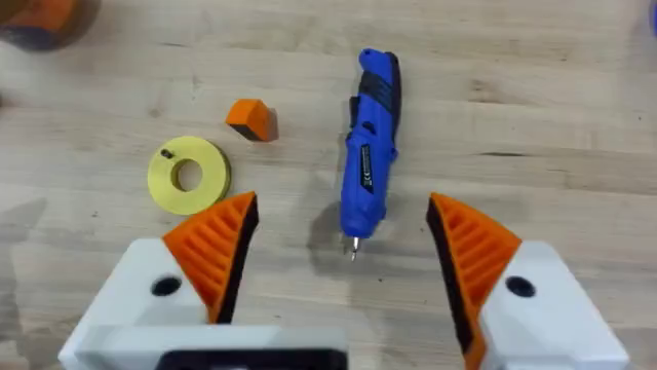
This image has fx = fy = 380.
From where the picture was taken, the point at (316, 226) is about 427 mm away.
The photo places the point at (83, 269) at a depth of 431 mm.
In camera coordinates, the point at (372, 61) has a depth of 406 mm.
The z-distance from the camera to the point at (499, 192) is 424 mm.
The distance between the camera and the point at (469, 26) comes out to 443 mm.
From the lens, the point at (336, 141) is about 435 mm away.
From the viewpoint of this photo, the point at (558, 140) is 428 mm away.
